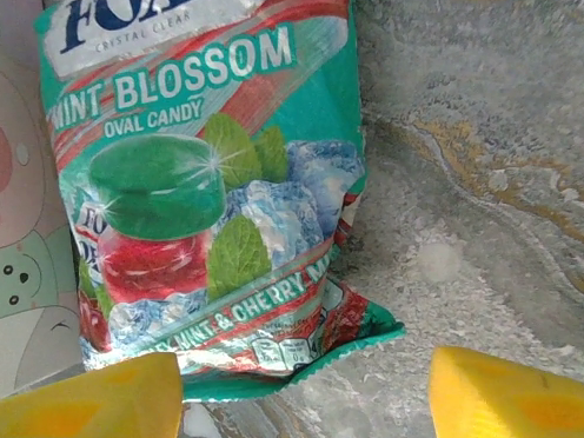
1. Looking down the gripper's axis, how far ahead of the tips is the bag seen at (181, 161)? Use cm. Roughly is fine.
5 cm
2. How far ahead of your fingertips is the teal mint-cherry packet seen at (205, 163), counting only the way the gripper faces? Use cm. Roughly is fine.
5 cm
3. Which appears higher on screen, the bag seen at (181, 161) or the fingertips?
the bag seen at (181, 161)
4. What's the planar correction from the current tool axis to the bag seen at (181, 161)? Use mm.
34 mm left and 26 mm up
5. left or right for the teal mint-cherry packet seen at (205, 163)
left
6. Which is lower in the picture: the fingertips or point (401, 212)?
the fingertips
